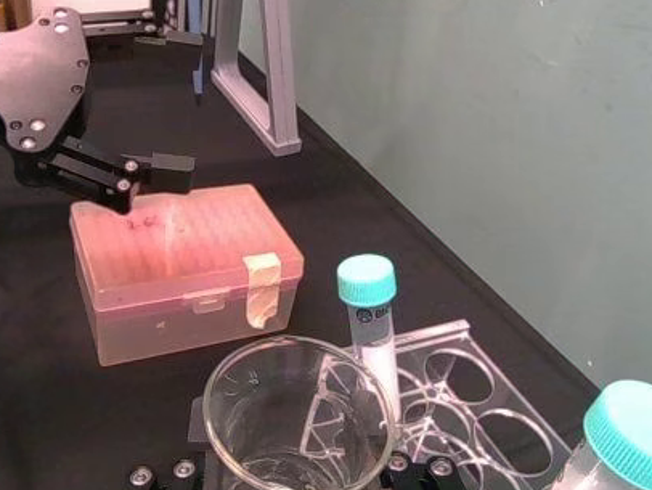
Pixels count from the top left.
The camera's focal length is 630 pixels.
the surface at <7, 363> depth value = 32.1 cm
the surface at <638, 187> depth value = 74.9 cm
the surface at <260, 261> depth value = 34.9 cm
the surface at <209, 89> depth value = 64.3 cm
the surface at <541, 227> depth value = 88.1 cm
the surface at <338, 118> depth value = 127.1 cm
